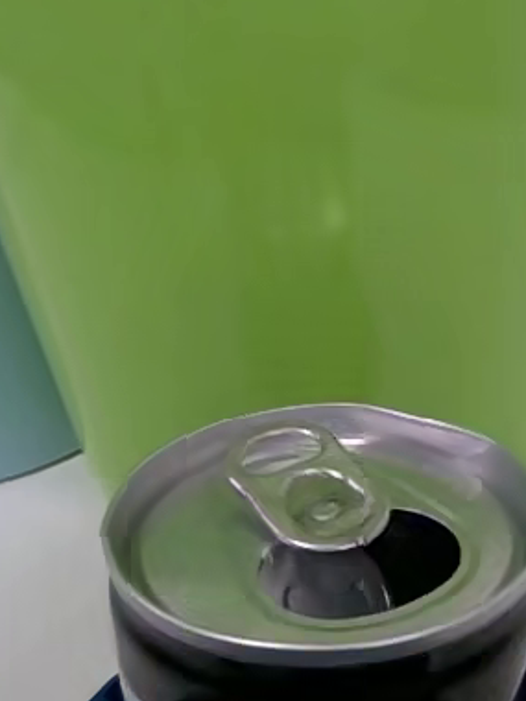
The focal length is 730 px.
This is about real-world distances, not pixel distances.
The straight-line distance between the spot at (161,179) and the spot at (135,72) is 18 millimetres.
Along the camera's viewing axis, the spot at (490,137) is 133 millimetres out.
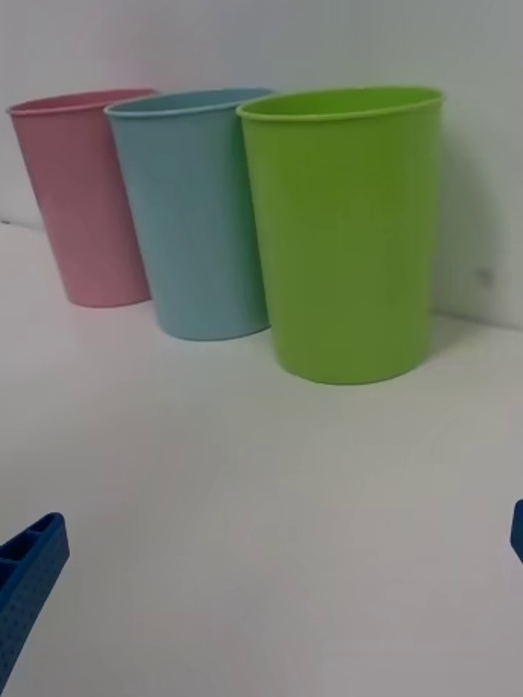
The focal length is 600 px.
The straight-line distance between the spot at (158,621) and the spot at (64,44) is 736 millimetres.
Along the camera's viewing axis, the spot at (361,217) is 441 millimetres out.
